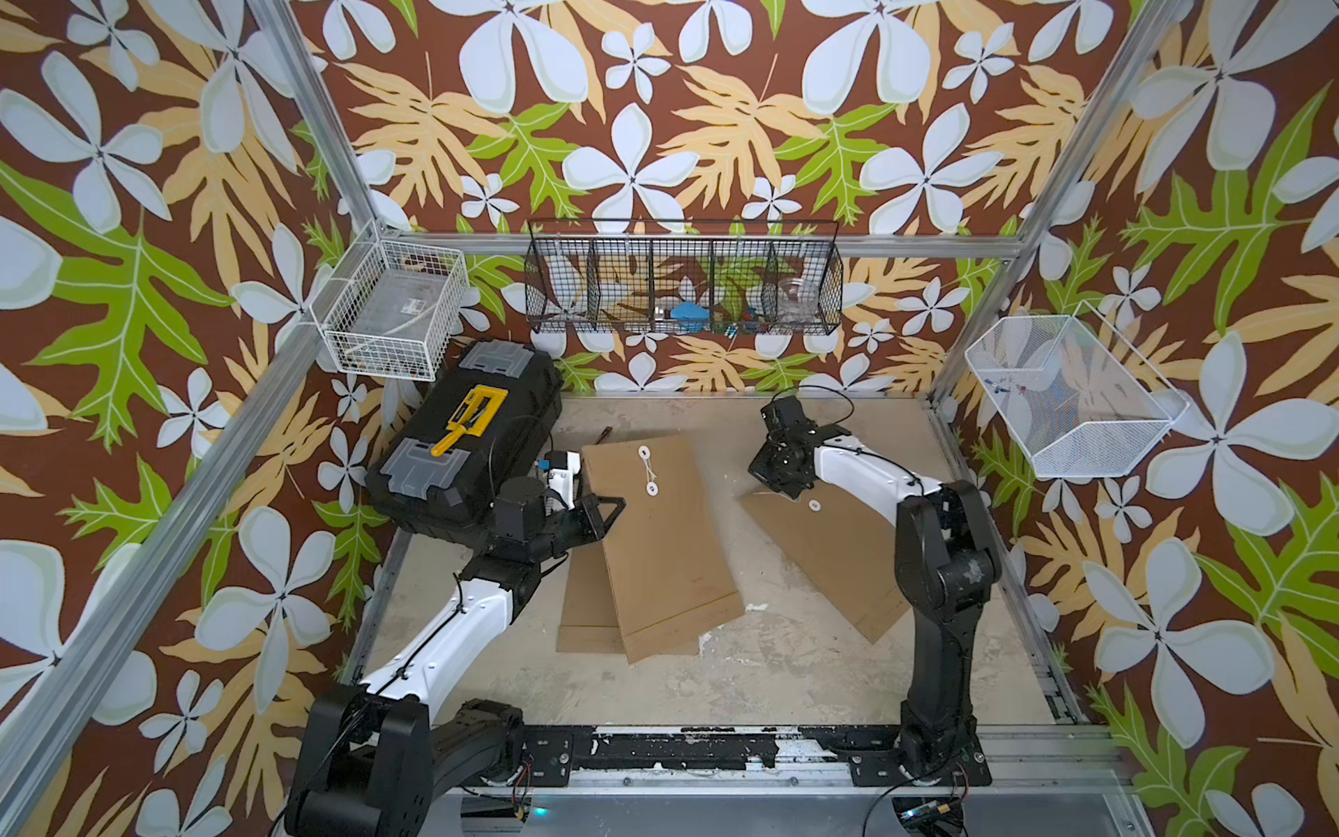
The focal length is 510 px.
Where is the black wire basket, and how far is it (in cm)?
(623, 293), 101.0 cm
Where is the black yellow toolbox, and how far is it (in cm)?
(433, 478), 85.7 cm
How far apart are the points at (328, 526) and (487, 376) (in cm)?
38.1
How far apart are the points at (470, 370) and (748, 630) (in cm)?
72.8
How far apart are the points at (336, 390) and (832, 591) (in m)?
0.920
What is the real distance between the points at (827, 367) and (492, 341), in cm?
76.2
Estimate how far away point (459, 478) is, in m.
0.860
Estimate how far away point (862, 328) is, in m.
1.121
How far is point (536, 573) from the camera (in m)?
0.656
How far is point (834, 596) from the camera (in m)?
0.926
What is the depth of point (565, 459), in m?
0.770
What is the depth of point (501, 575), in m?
0.614
